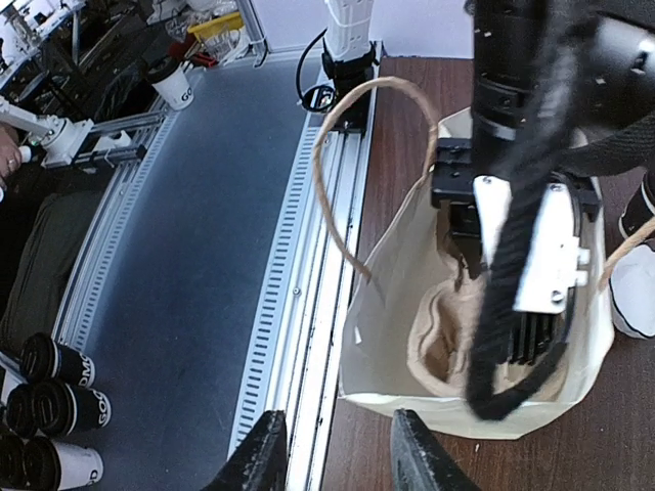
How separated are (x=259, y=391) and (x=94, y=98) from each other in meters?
3.279

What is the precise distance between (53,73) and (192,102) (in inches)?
114.69

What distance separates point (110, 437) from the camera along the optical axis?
0.416m

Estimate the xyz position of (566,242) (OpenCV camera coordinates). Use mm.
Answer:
(109, 0, 137)

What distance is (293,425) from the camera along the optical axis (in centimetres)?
39.7

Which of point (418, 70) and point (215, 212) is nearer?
point (215, 212)

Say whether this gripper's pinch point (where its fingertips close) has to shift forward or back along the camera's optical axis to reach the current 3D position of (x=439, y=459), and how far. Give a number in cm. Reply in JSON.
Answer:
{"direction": "back", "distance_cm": 2.9}

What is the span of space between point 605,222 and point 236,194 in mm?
616

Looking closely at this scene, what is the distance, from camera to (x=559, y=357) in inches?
4.81

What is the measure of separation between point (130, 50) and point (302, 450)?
12.675ft

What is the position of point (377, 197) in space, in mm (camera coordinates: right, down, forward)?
(68, -69, 526)

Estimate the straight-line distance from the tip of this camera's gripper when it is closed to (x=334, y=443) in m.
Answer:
0.345

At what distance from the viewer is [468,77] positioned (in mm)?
621

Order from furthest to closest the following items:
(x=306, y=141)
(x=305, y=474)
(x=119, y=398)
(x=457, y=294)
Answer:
1. (x=306, y=141)
2. (x=119, y=398)
3. (x=305, y=474)
4. (x=457, y=294)

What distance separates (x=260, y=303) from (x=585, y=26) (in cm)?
47.1

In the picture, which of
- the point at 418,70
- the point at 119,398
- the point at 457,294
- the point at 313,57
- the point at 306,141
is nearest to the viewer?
the point at 457,294

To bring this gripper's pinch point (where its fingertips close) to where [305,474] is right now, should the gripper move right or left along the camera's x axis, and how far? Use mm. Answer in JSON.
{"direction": "left", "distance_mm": 35}

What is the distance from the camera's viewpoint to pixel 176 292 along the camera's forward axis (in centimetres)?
51.4

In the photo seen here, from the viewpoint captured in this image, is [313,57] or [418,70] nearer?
[418,70]

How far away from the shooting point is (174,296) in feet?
1.678

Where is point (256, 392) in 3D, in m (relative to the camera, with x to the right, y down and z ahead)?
(-0.101, 0.197, 0.423)

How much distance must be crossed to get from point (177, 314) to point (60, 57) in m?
3.292

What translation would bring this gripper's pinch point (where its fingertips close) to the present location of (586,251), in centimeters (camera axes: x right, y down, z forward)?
(11.8, -5.1, 4.2)

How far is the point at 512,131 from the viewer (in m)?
0.148

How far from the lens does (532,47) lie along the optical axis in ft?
0.377

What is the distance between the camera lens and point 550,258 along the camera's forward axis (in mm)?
137

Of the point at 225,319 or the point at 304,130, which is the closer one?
the point at 225,319
